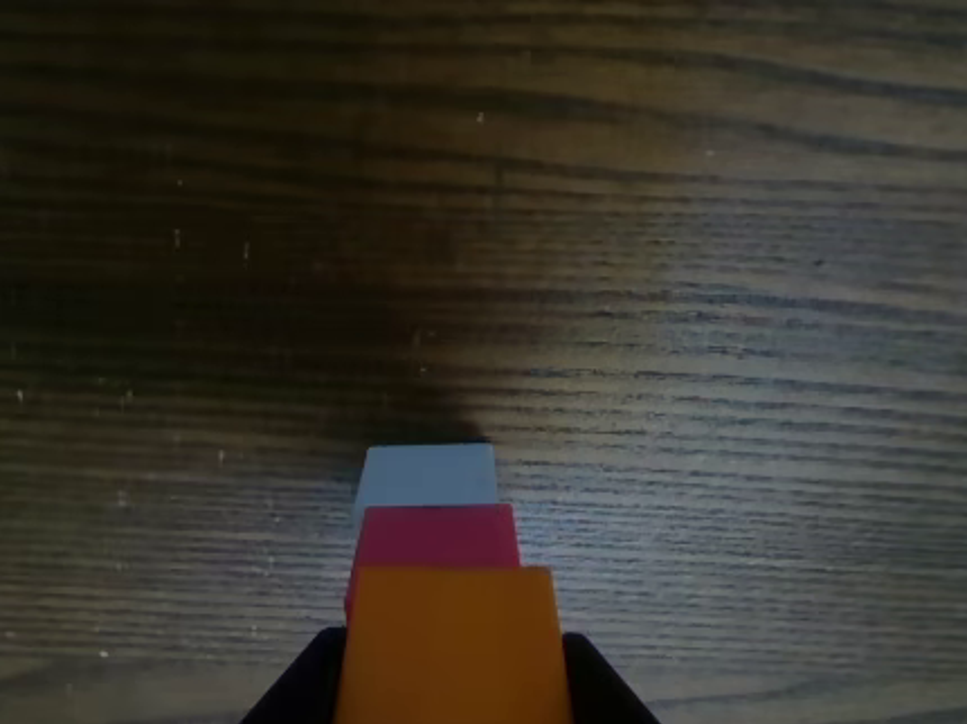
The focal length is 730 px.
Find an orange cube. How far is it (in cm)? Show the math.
Position in the image: (450, 711)
Endpoints: (340, 688), (565, 688)
Span in the image = 565 - 340 = 225 px
True span ≈ 2.5 cm
Depth = focal length · true span / span in the image = 730 · 2.5 / 225 = 8.1 cm
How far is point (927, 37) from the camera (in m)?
0.125
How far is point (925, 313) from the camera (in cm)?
14.2
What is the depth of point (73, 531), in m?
0.158
